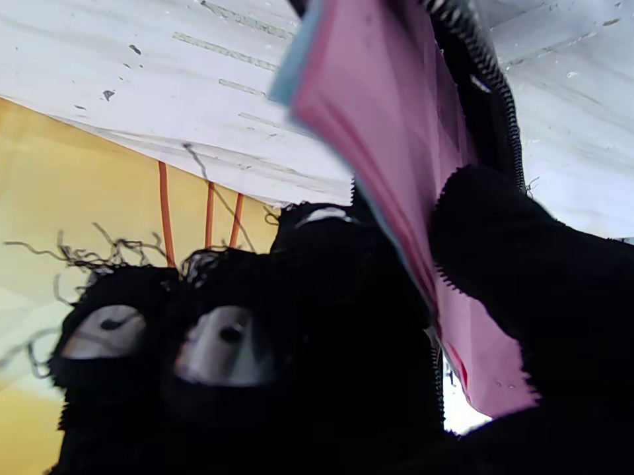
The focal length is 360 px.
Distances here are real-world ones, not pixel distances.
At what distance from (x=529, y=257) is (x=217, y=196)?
583mm

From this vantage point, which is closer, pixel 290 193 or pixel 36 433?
pixel 36 433

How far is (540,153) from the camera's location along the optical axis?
42.7 cm

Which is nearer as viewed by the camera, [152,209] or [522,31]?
[522,31]

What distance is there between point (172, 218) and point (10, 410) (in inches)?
11.47

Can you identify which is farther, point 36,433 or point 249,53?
point 36,433

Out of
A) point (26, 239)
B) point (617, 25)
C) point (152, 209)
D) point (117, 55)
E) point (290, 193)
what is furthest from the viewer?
point (290, 193)

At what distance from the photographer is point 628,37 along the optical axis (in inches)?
10.52

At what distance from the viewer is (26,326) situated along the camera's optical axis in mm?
353

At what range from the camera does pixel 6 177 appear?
37.2cm

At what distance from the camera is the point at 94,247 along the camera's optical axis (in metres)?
0.43

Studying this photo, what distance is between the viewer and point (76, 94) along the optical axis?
14.77 inches

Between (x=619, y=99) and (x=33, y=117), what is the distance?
61.2cm

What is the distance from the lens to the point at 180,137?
454 millimetres

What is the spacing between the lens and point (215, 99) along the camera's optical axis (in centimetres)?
37.3

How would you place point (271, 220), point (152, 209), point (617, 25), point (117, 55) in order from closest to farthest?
point (617, 25), point (117, 55), point (152, 209), point (271, 220)

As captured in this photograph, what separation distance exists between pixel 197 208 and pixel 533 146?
0.46 meters

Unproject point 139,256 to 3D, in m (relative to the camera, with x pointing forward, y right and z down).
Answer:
(0.467, -0.239, 0.025)

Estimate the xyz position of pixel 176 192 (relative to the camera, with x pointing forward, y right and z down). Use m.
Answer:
(0.544, -0.219, -0.070)

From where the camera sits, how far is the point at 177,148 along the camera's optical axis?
48.3 centimetres

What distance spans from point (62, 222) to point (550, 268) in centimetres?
48.3

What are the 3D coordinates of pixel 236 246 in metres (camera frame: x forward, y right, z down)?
(0.610, -0.140, 0.015)

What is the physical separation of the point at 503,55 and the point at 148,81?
0.32m
